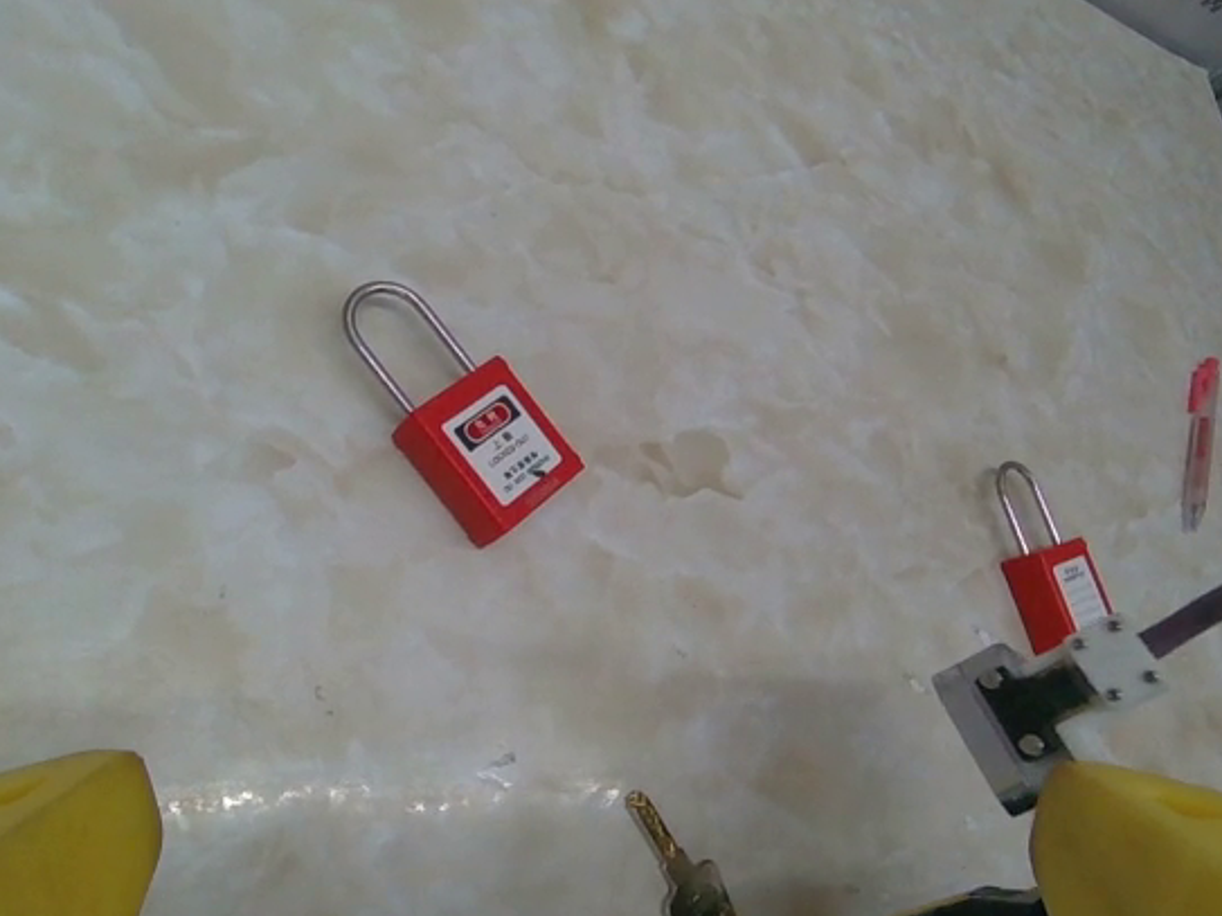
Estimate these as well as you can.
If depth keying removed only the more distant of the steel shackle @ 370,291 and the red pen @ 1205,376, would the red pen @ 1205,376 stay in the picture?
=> no
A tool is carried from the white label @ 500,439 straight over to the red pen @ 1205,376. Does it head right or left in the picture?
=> right
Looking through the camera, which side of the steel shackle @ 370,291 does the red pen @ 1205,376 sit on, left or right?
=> right
